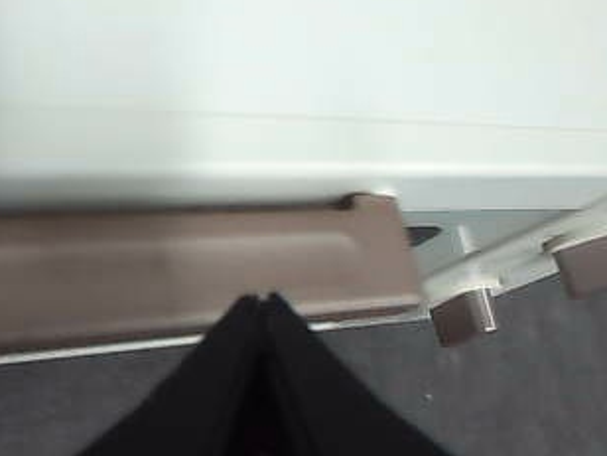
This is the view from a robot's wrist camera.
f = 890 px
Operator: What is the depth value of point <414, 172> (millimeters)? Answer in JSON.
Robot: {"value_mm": 206}
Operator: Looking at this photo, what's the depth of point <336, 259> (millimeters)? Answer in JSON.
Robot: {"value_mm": 202}
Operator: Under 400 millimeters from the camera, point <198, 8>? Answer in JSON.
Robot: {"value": true}
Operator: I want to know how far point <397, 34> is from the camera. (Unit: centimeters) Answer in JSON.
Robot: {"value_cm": 22}
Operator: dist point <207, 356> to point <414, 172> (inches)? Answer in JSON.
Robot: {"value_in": 4}
